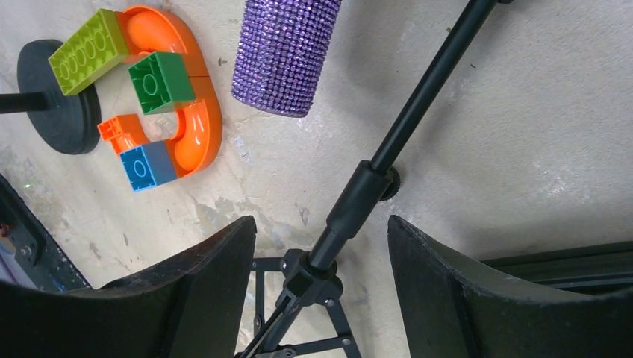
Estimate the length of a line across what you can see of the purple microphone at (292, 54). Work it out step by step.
Physical span ~ 3.5 cm
Edges: (239, 45), (324, 60)
Span in pixels = sqrt((324 - 239)**2 + (60 - 45)**2) = 86 px
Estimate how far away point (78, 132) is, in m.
0.304
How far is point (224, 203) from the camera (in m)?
0.264
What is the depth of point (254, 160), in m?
0.236
